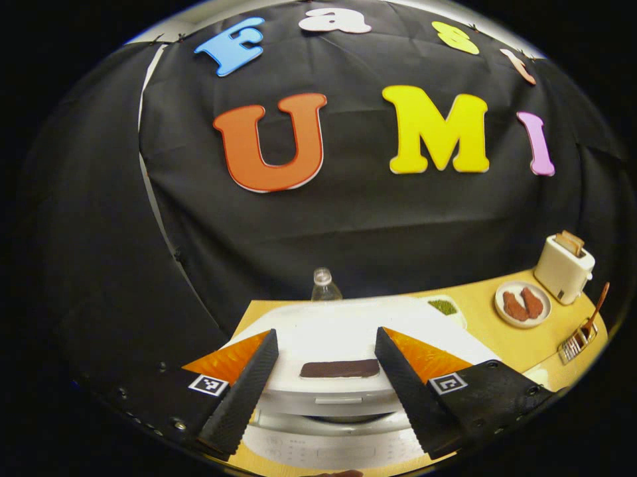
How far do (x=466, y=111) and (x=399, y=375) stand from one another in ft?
2.20

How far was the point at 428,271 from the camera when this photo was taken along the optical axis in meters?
0.61

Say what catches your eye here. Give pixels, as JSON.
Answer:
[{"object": "dark lid handle", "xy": [339, 368]}]

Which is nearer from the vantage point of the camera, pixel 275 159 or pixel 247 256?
pixel 275 159

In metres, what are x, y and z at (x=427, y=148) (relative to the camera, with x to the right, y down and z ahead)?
(0.276, -0.269, 0.448)

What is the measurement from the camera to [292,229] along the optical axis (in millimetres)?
580

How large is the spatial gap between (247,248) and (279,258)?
4.11 inches

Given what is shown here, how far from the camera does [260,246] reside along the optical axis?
1.987ft

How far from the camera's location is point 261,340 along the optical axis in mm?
129

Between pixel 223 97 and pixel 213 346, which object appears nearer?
pixel 223 97

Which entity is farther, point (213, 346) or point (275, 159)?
point (213, 346)

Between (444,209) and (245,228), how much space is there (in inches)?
22.46

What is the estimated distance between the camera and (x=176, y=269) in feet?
1.93

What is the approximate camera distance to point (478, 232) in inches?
21.05

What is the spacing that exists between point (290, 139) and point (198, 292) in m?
0.65

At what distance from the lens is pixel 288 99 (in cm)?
42.0

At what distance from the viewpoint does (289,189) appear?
53.1 cm

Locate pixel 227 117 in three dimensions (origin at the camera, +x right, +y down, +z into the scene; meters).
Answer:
(-0.252, -0.368, 0.444)
